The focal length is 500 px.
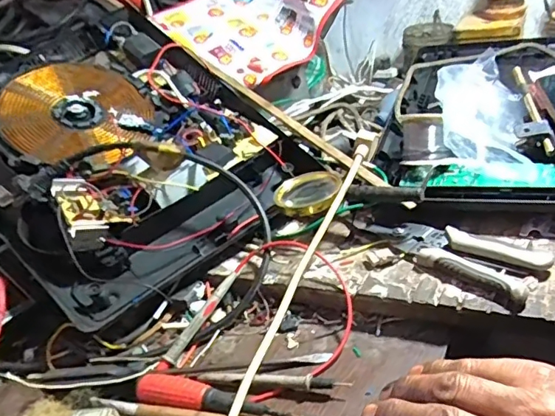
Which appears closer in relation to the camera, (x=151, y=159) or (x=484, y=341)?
(x=484, y=341)

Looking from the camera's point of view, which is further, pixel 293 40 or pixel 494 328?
pixel 293 40

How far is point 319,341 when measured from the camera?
1.373 feet

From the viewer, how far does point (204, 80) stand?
638 mm

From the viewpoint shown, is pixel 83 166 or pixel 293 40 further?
pixel 293 40

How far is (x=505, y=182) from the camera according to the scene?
45.6 centimetres

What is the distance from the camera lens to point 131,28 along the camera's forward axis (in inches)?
27.09

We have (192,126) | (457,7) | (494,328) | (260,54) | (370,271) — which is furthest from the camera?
(457,7)

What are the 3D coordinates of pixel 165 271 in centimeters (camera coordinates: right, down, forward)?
(-10.3, 6.2, 50.0)

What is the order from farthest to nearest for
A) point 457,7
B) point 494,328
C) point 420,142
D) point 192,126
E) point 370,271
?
point 457,7
point 192,126
point 420,142
point 370,271
point 494,328

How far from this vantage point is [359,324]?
1.392ft

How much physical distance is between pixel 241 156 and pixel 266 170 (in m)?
0.039

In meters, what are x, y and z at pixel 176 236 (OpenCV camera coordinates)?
(-0.097, 0.030, 0.523)

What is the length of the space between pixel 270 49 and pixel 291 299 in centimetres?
39.7

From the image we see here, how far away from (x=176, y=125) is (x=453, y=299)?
1.218 feet

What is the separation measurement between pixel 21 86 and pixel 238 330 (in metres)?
0.350

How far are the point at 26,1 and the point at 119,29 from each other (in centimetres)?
26.1

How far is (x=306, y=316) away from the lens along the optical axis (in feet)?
1.468

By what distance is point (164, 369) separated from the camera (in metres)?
0.413

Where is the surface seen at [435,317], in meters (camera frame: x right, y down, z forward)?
(0.129, 0.090, 0.389)

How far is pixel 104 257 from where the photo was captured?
0.484m

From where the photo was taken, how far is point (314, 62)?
32.76 inches

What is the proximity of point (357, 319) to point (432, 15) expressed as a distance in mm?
682
